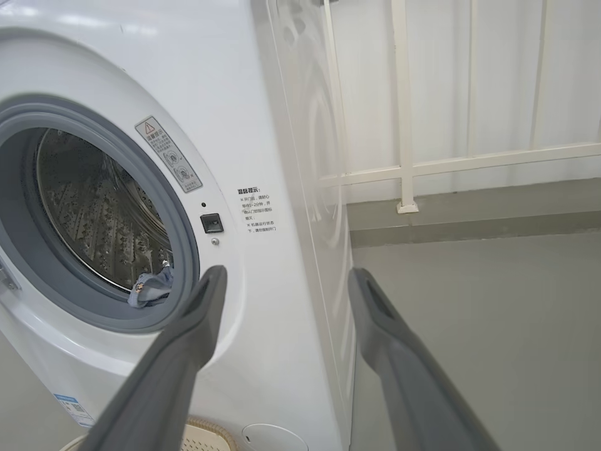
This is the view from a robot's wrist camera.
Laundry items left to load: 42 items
Q: Need depth of the white railing seen at x=472, y=160 from the camera. Use cm. Leave out the unit.
A: 96.0
Q: How far is the surface at x=131, y=336 from where the picture was taken, in cm? Leave out the unit.
A: 44.8
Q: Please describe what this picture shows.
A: The picture shows a white front-loading washing machine with a piece of fabric inside its drum, standing on a grey floor near a white railing, with two dark gripper fingers in the foreground.
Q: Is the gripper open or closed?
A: The gripper is open.
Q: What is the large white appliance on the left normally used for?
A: It is normally used for washing clothes and other laundry.
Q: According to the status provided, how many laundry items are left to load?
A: 42 items
Q: Is the surface at x=33, y=329 in front of the surface at x=259, y=232, as seen from the camera?
A: no
